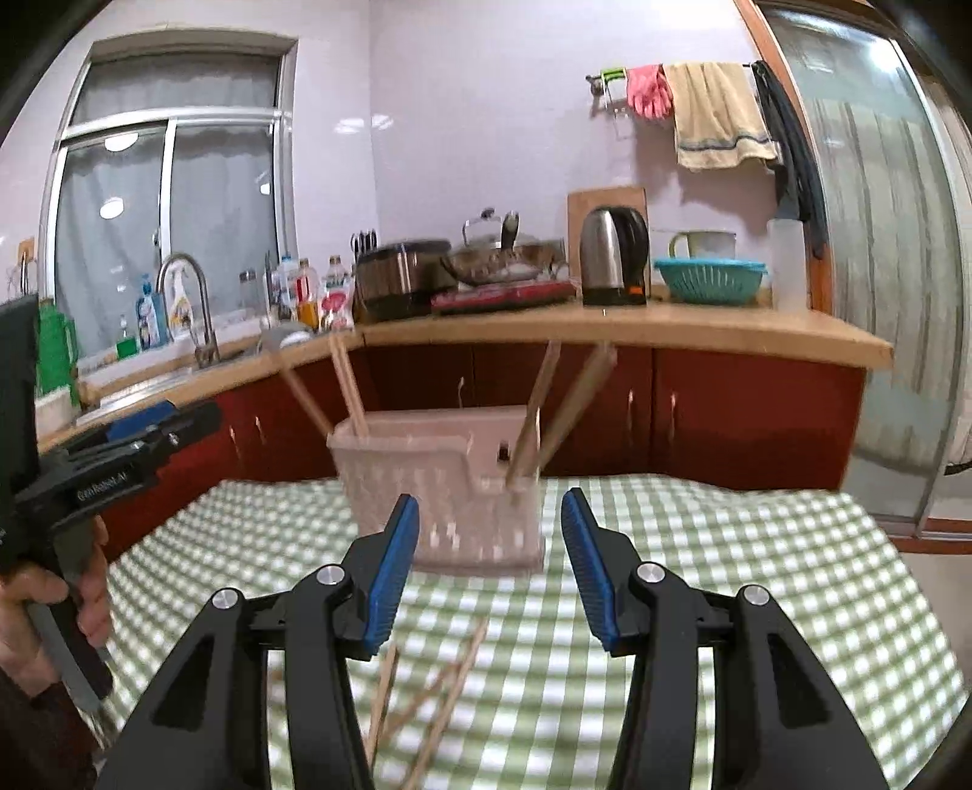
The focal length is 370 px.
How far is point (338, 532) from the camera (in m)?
0.414
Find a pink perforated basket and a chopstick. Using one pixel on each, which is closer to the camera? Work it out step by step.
Pink perforated basket: at (480, 525), depth ~ 30.4 cm
Chopstick: at (602, 360), depth ~ 20.8 cm
Compare the depths: 20.8 < 30.4
Answer: chopstick
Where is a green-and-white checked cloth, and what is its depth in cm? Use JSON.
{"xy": [538, 714], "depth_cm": 18.6}
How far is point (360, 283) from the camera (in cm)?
102.3
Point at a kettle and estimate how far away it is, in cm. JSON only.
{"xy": [615, 231], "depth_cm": 69.3}
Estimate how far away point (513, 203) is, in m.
1.151
